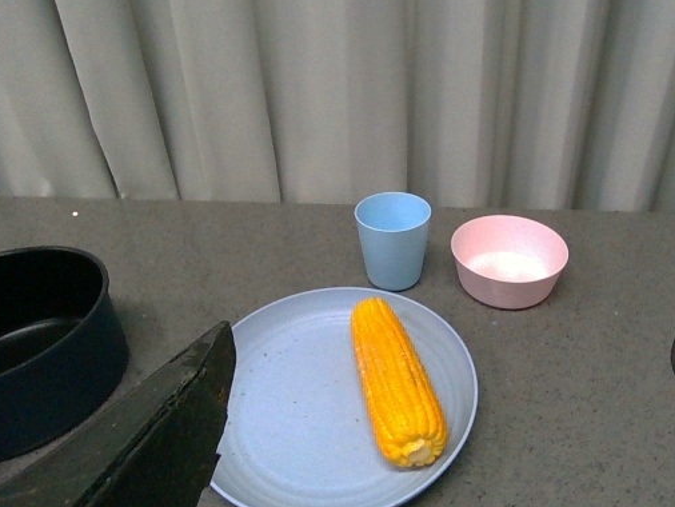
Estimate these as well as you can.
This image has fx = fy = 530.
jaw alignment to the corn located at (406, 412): 0.004 metres to the left / 0.230 metres down
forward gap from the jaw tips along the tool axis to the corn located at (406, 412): 0.172 metres
